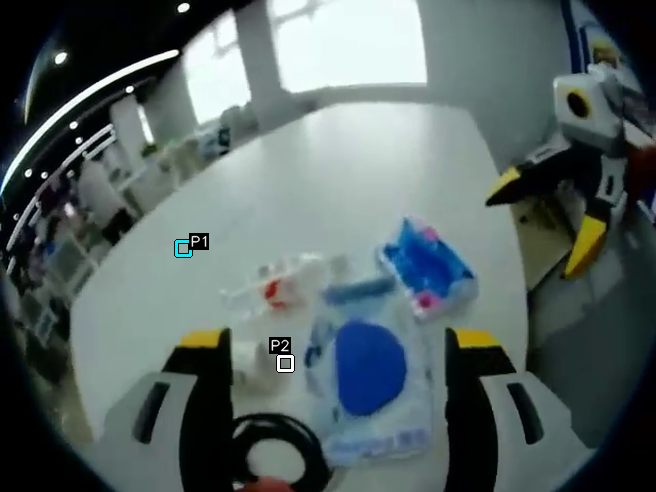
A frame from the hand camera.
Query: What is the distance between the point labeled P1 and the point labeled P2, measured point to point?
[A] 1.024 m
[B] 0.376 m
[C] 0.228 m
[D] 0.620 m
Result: B
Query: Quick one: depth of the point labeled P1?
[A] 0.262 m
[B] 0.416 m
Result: B
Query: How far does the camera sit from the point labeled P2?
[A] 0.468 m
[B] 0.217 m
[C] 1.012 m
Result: B
